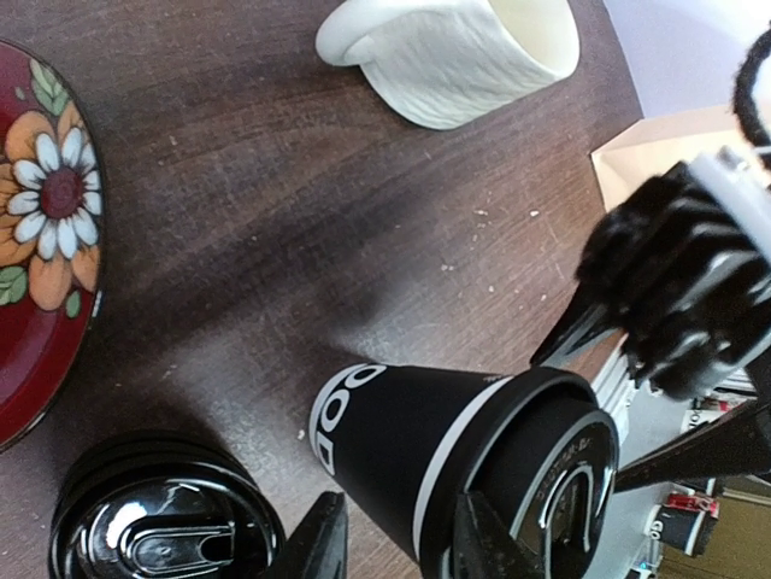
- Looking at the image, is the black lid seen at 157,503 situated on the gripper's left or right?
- left
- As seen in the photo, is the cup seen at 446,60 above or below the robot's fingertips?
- above
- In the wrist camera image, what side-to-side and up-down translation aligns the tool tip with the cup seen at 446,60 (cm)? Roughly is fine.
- right by 2 cm / up by 12 cm
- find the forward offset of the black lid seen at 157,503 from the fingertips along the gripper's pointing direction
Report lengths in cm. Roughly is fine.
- approximately 1 cm
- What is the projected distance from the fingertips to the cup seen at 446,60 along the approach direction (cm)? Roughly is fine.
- approximately 13 cm
